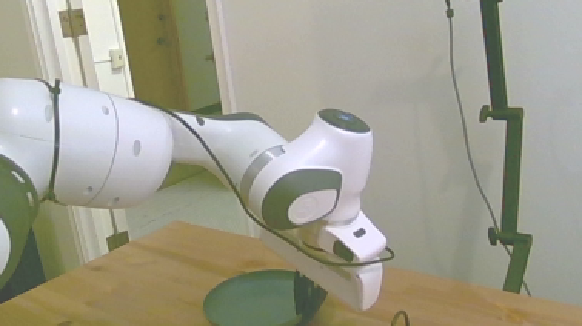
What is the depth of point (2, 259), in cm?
41.3
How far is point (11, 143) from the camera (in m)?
0.47
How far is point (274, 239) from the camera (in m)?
0.89
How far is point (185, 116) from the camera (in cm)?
70.3
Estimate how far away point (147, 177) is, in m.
0.55
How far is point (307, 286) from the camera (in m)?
0.88
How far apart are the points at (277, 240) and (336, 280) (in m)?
0.11
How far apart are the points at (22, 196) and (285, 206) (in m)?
0.32
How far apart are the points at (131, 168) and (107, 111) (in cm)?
5.4
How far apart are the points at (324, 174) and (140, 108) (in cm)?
24.5
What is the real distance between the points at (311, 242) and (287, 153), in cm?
15.1
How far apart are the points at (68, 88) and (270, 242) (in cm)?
45.9
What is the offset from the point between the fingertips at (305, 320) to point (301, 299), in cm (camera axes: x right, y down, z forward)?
-0.9, -3.9, -2.5
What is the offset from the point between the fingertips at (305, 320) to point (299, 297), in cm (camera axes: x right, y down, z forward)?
-1.1, -4.1, -2.3
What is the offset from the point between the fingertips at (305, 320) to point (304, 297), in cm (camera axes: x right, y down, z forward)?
-0.4, -4.3, -3.1
